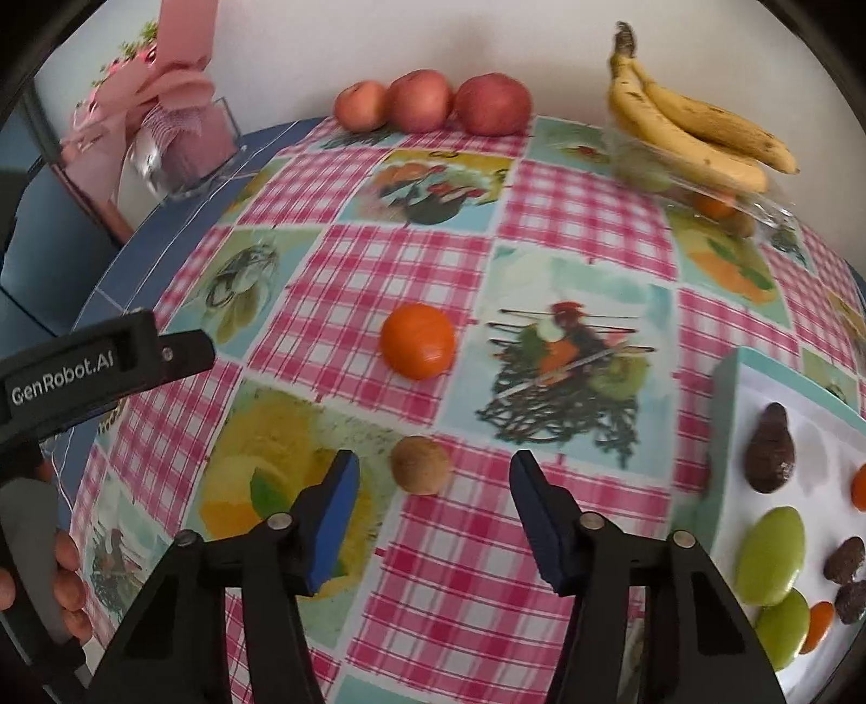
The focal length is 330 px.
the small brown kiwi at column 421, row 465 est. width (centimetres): 2.5
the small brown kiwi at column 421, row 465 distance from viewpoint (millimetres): 124
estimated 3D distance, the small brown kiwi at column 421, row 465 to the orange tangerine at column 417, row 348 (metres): 0.049
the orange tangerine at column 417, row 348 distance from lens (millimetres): 142
